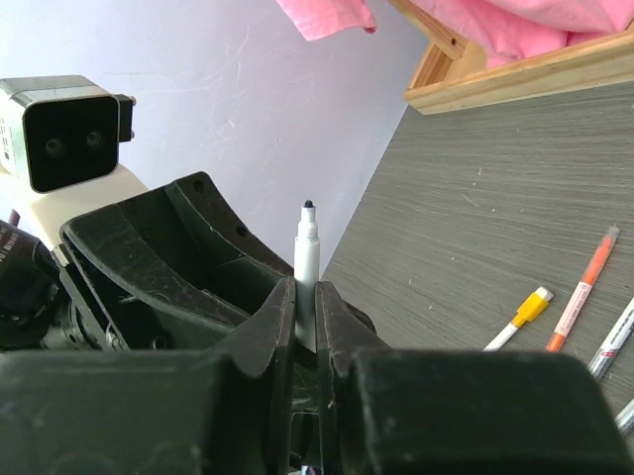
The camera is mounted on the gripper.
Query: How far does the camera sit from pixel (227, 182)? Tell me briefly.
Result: The camera sees pixel (227, 182) at a depth of 68.1 centimeters.
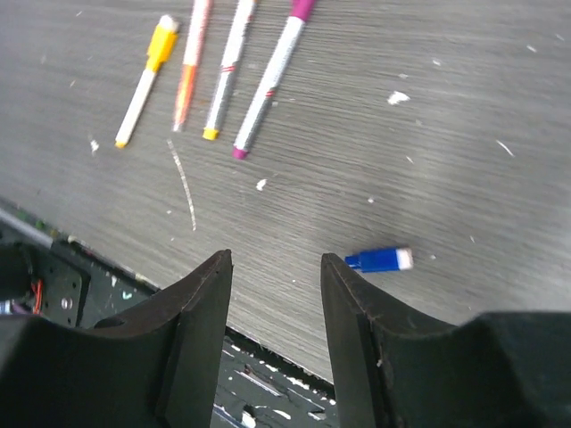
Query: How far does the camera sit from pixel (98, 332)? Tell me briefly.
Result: The camera sees pixel (98, 332) at a depth of 6.1 centimeters.
